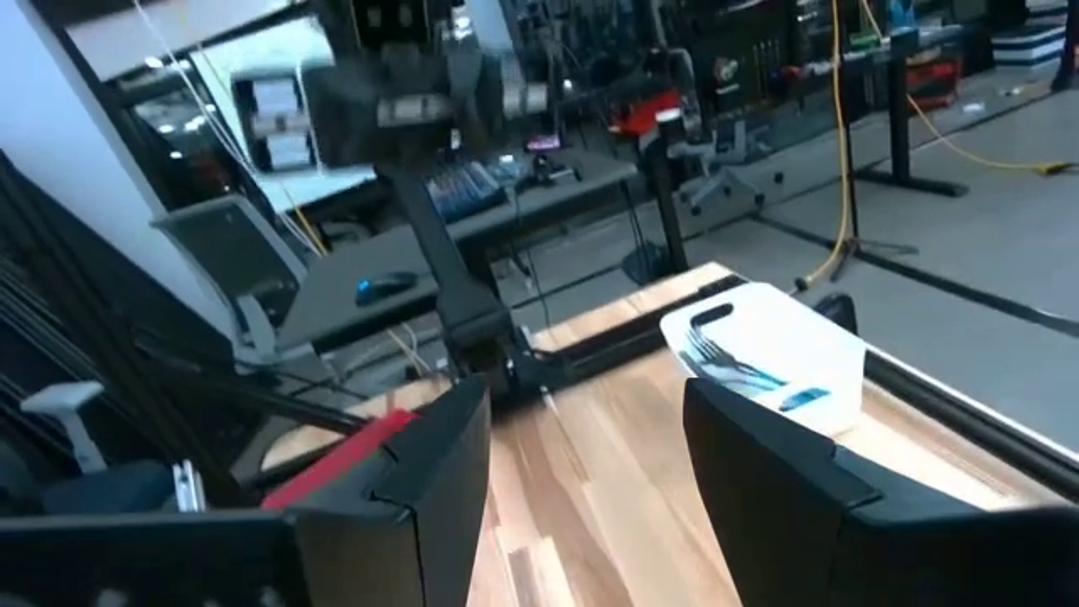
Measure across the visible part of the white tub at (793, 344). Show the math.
Physical span: about 21.6 cm
Edges: (678, 309), (861, 388)
Apparent span = sqrt((861 - 678)^2 + (388 - 309)^2) = 199 px
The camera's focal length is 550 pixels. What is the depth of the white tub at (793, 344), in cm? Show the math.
Depth = focal length * physical span / apparent span = 550 * 21.6 / 199 = 59.7 cm
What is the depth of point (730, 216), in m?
3.451
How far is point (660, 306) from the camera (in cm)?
83.4
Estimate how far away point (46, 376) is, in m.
2.184
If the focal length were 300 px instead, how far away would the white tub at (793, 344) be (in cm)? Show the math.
Depth = focal length * physical span / apparent span = 300 * 21.6 / 199 = 32.6 cm
